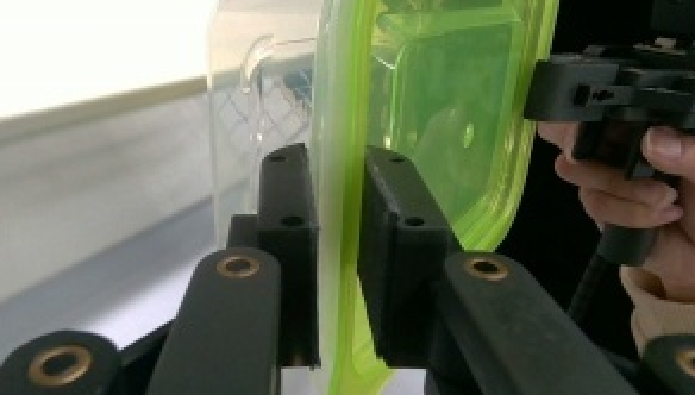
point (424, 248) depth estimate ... 8.4 centimetres
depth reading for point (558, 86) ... 23.6 centimetres
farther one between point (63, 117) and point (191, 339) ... point (63, 117)
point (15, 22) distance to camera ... 37.0 centimetres
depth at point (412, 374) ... 51.1 centimetres
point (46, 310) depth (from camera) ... 30.0 centimetres
